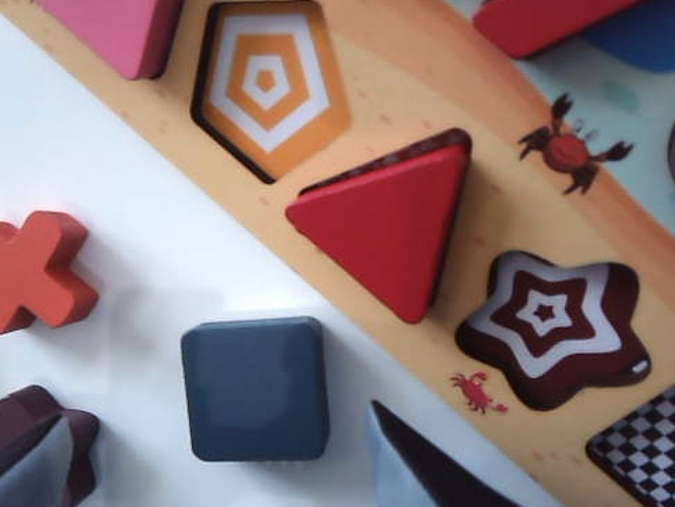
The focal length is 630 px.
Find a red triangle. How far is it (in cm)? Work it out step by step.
Position in the image: (389, 218)
Edge pixels: (347, 271), (465, 133)
Span in the image = √((465 - 347)² + (271 - 133)²) = 182 px
True span ≈ 3.5 cm
Depth = focal length · true span / span in the image = 630 · 3.5 / 182 = 12.1 cm
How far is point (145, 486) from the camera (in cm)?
16.8
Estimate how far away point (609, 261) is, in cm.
11.9
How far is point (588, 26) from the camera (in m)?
0.102
